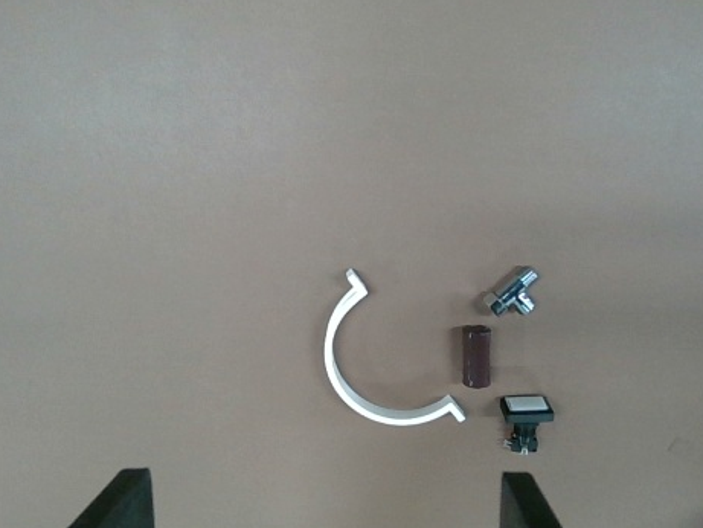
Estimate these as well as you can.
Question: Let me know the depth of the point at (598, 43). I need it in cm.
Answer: 57.1 cm

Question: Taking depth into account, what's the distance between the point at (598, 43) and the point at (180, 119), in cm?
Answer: 41.5 cm

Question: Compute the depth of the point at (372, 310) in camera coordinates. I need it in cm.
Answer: 62.5 cm

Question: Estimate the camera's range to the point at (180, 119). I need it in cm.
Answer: 59.2 cm

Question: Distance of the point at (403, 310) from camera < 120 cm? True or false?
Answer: true

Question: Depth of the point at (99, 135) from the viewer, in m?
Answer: 0.596 m

